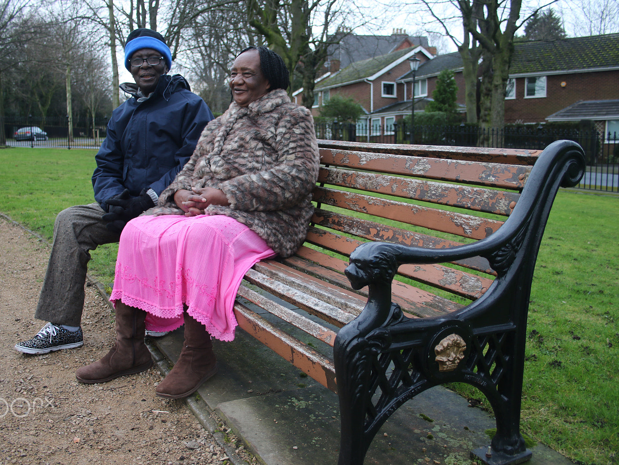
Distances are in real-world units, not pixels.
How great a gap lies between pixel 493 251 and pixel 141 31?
2.72 metres

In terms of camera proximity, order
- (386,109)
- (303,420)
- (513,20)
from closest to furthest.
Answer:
(303,420) < (513,20) < (386,109)

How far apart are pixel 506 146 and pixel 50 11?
17656 mm

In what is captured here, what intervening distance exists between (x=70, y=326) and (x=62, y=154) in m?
22.1

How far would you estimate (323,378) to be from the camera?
5.83 ft

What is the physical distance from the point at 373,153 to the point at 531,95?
33.1 m

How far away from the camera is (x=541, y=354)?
2976mm

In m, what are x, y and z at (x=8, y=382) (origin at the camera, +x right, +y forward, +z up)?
(-1.60, 2.71, -0.80)

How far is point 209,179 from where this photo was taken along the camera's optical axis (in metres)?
2.94

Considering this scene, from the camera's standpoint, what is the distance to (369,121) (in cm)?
4125

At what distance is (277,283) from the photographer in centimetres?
220

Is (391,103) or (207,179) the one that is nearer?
(207,179)

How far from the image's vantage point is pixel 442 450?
2.06 metres

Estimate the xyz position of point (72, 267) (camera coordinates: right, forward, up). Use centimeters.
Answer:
(-139, 299, -20)

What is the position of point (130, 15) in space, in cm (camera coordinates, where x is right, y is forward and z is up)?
(-627, 1795, 759)

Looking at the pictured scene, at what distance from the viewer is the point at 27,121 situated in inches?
1395

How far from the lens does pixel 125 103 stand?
3435mm

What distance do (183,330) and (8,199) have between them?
6834 millimetres

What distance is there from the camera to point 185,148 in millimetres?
3281

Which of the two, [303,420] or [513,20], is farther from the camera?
[513,20]

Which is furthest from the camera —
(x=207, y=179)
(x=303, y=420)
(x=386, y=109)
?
(x=386, y=109)

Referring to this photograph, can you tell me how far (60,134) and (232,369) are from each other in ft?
149
